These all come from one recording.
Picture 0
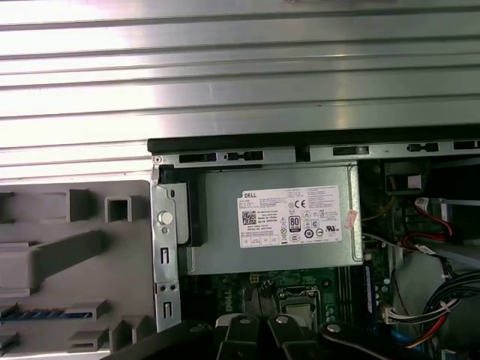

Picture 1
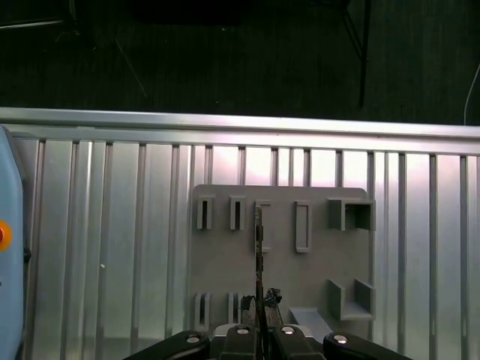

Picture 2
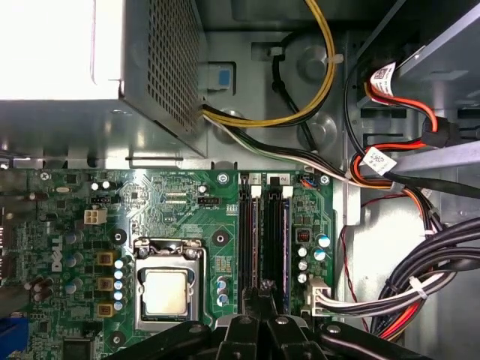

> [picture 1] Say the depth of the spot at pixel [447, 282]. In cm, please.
35.7
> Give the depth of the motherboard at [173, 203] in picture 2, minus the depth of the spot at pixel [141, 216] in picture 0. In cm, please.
-15.6
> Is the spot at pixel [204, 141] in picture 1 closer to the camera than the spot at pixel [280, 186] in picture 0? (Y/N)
N
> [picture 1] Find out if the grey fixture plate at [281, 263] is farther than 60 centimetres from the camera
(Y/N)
N
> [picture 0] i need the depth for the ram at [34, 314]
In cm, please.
35.3
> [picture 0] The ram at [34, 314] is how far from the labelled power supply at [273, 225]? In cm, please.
32.6
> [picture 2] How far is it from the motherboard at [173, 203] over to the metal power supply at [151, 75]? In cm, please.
13.0
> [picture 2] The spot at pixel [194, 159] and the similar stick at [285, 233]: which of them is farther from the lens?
spot at pixel [194, 159]
